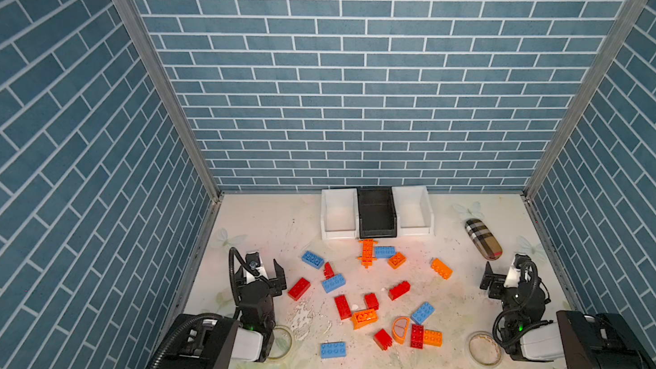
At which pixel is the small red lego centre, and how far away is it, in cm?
(370, 300), 93.4 cm
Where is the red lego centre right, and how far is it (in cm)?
(400, 290), 96.3 cm
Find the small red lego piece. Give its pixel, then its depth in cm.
(329, 273), 98.1 cm
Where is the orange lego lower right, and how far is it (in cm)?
(434, 337), 87.0 cm
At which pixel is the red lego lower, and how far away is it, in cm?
(384, 340), 86.6 cm
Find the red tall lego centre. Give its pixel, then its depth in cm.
(342, 305), 92.9 cm
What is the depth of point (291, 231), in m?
1.121
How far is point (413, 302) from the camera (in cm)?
95.6
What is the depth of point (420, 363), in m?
0.852
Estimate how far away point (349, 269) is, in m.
1.033
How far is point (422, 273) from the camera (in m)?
1.020
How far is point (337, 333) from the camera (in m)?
0.899
